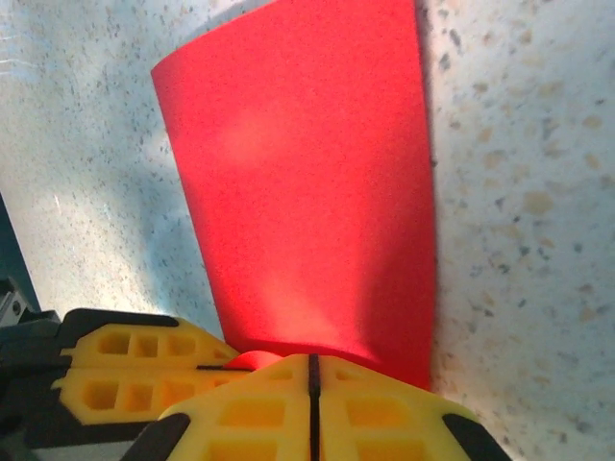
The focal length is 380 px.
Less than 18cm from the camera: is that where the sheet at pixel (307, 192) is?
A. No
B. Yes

B. Yes

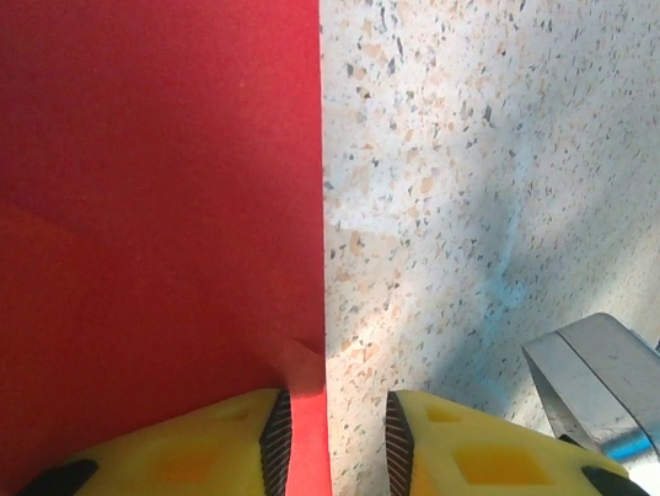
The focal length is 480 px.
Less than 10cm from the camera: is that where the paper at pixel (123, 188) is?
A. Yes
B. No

A. Yes

